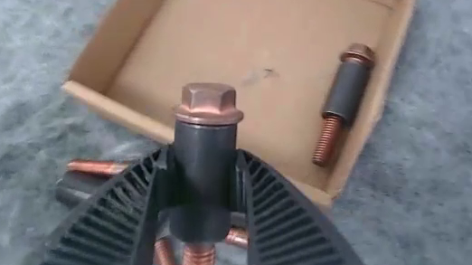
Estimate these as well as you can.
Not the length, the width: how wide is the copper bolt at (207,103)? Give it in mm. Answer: Roughly 15 mm
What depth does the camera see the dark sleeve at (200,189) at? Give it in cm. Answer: Roughly 11 cm
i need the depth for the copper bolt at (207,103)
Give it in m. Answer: Roughly 0.11 m
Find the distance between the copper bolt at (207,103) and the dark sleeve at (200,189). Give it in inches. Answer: Roughly 1 in
